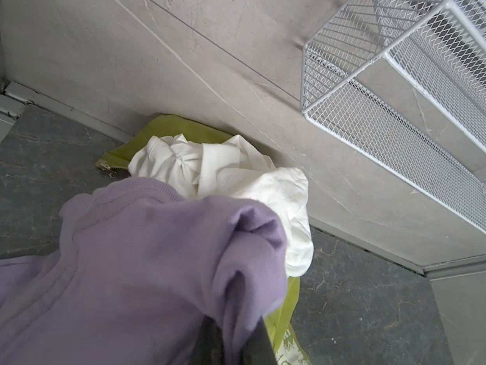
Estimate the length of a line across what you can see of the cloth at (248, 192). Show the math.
Physical size ≈ 25.3 cm
Opposite edges: (161, 137), (310, 232)
Apparent size = sqrt((310 - 161)^2 + (232 - 137)^2) = 177 px
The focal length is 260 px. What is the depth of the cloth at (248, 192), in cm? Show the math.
Distance = focal length * physical size / apparent size = 260 * 25.3 / 177 = 37.2 cm
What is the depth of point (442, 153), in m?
0.431
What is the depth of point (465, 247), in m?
0.730
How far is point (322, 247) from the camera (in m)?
0.619
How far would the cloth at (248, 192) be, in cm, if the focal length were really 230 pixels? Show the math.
Distance = focal length * physical size / apparent size = 230 * 25.3 / 177 = 32.9 cm
